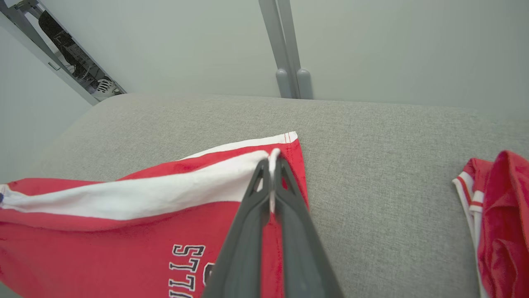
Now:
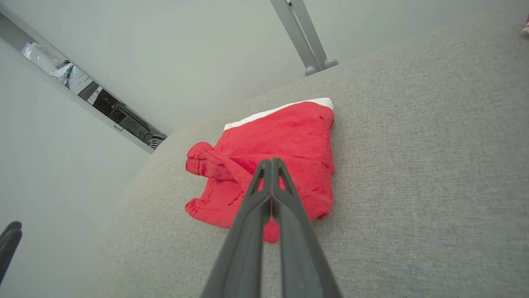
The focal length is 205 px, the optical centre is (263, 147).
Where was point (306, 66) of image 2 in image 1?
[278, 68]
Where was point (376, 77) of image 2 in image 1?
[309, 154]
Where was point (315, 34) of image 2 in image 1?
[295, 39]
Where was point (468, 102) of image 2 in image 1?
[366, 246]
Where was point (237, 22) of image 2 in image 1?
out of view
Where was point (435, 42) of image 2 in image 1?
[381, 137]
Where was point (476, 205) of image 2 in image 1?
out of view
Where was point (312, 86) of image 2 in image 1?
[253, 125]
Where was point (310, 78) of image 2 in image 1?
[259, 108]
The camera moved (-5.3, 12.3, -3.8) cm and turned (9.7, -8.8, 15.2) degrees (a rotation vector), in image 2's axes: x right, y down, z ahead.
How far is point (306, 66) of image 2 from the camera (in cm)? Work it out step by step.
In image 1: (278, 68)
Lens distortion: small
Without the rotation = (278, 68) rotated by (-9.7, 8.8, -15.2) degrees = (292, 99)
Shift in y = 99 - 66 = 33 px
Pixels from centre = 99 - 147 = -48 px
Depth = (focal length * move down - pixels from centre * move ahead) / shift = (205 * 12.3 - (-48) * (-3.8)) / 33 = (2521.5 - 182.4) / 33 = 2339.1 / 33 = 70.9 cm
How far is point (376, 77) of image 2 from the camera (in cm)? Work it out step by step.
In image 1: (309, 154)
Lens distortion: small
Without the rotation = (309, 154) rotated by (-9.7, 8.8, -15.2) degrees = (349, 173)
Shift in y = 173 - 77 = 96 px
Pixels from centre = 173 - 147 = 26 px
Depth = (focal length * move down - pixels from centre * move ahead) / shift = (205 * 12.3 - 26 * (-3.8)) / 96 = (2521.5 - (-98.8)) / 96 = 2620.3 / 96 = 27.3 cm
